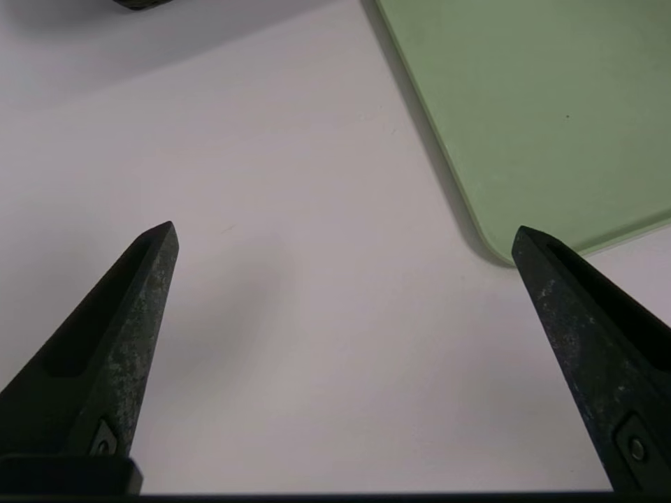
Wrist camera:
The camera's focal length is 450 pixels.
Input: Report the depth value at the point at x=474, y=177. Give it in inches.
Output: 11.6
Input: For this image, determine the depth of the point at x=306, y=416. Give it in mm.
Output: 270
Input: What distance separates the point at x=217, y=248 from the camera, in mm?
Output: 289
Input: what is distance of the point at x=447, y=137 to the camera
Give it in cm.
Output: 29.9
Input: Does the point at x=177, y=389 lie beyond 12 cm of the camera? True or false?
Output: True
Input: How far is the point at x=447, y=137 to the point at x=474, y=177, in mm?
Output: 32
